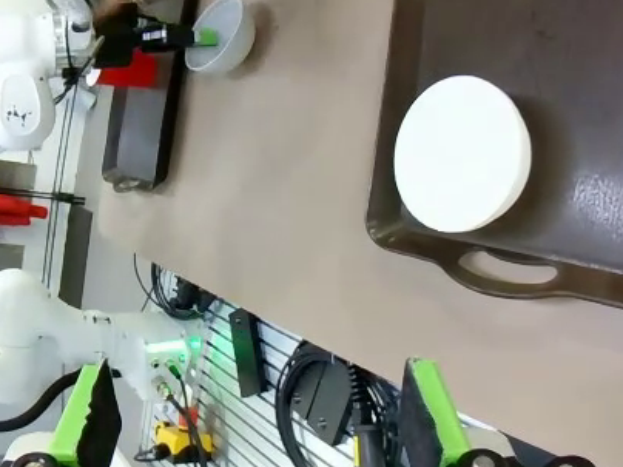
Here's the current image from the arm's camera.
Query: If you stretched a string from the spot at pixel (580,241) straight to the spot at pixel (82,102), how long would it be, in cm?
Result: Close to 446.1 centimetres.
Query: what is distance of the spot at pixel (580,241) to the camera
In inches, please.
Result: Approximately 14.6 inches.
